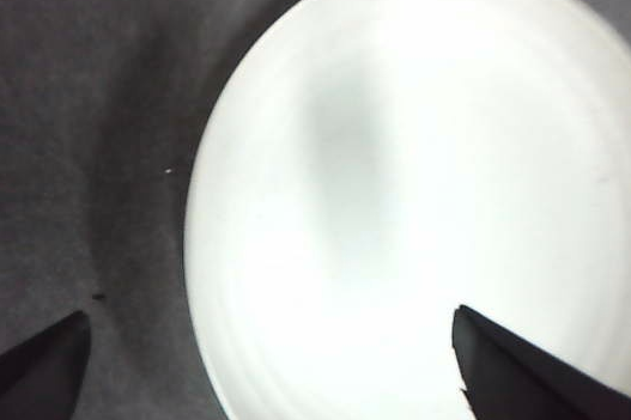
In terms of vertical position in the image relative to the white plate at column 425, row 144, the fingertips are further down.
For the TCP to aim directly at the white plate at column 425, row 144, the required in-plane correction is 2.3 inches right and 0.5 inches up.
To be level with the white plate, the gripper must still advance 4.1 inches.
